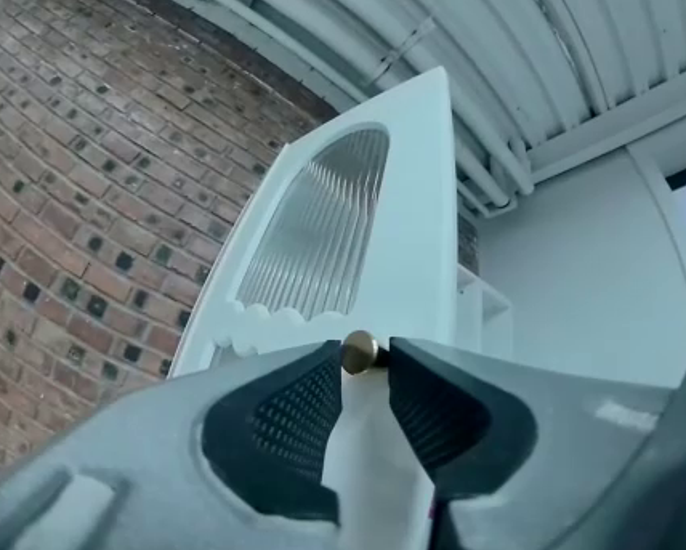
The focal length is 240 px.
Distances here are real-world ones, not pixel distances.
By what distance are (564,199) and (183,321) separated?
1768mm

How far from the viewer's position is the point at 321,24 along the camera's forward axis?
0.563 meters

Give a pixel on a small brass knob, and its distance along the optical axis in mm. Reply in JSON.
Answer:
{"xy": [359, 355], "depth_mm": 118}

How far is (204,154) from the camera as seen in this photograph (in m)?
0.605

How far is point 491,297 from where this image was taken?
2.630 ft

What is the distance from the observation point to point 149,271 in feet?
1.685

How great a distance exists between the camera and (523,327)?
1.055 metres

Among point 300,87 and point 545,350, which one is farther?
point 545,350

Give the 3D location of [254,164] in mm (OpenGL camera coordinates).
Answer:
(-288, 335, -692)

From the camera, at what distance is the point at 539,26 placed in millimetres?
509

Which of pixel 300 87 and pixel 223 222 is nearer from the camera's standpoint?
pixel 223 222

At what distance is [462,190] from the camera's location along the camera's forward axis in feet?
3.732

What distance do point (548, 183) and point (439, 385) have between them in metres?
1.686

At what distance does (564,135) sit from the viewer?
922 millimetres

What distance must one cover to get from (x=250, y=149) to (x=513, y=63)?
1.304m

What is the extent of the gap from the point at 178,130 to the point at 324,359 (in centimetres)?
79.7

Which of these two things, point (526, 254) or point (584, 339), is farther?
point (526, 254)

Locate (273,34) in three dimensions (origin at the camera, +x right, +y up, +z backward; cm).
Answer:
(-29.7, 87.5, -62.2)
